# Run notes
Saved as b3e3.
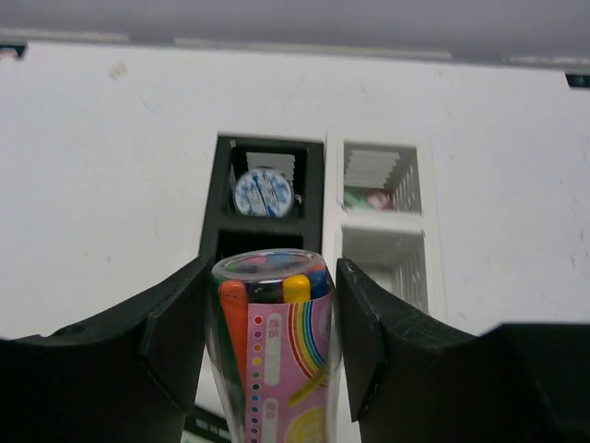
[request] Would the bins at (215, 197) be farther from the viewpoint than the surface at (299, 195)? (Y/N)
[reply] N
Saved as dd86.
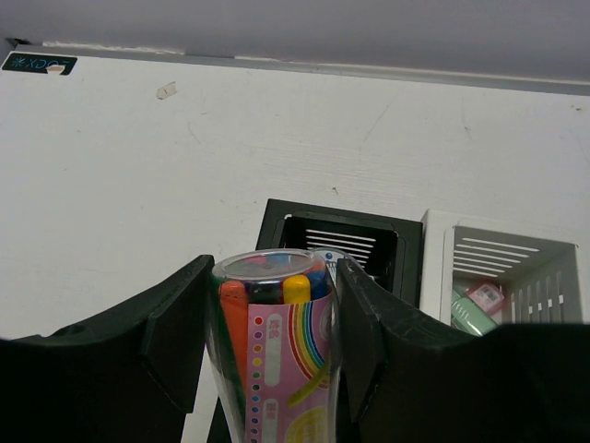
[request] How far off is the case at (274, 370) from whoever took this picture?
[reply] Maybe 0.113m.
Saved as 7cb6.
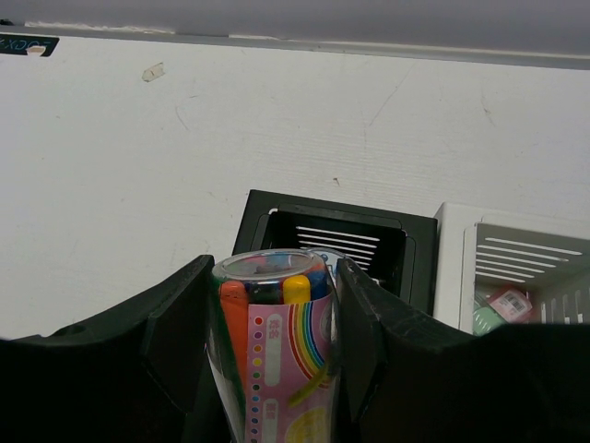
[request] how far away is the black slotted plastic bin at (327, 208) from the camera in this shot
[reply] 0.203m.
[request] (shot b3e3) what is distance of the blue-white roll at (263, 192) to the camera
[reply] Roughly 0.378m.
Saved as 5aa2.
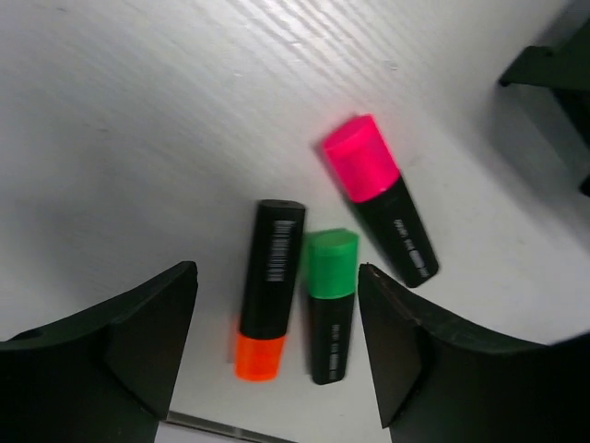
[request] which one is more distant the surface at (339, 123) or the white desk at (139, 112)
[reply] The surface at (339, 123) is more distant.
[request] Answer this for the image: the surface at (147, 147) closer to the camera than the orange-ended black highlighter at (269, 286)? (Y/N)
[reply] Y
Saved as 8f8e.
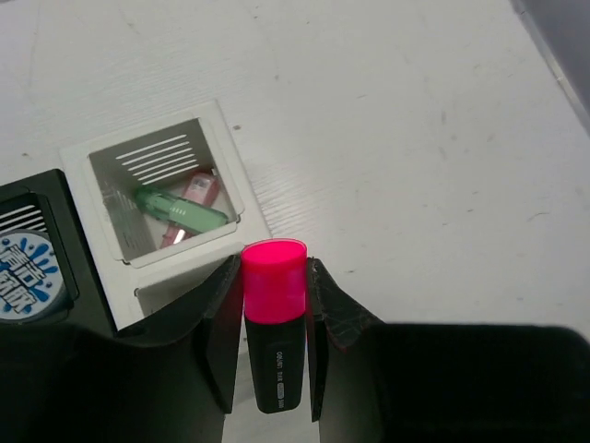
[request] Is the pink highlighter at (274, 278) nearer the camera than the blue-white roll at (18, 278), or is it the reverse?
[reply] The pink highlighter is the nearer one.
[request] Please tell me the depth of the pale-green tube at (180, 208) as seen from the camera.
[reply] Looks like 0.307m.
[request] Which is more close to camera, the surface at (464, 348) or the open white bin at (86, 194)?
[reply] Looks like the surface at (464, 348).
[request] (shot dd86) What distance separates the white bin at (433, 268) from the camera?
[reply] I'd say 0.227m.
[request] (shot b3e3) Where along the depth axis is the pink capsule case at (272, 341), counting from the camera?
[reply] Around 0.112m.
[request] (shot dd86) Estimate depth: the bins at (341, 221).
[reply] Its depth is about 0.244m.
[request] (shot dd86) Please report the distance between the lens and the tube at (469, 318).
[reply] I'd estimate 0.285m.
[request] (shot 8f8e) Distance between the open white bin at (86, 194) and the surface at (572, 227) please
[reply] Around 0.483m, point to point.
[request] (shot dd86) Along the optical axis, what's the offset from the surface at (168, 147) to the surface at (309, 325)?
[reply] Looks like -0.329m.
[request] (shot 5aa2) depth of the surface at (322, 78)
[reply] 0.153m or so.
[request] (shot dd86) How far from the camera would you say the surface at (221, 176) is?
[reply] It's 0.419m away.
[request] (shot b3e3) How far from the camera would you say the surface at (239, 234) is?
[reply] It's 0.329m away.
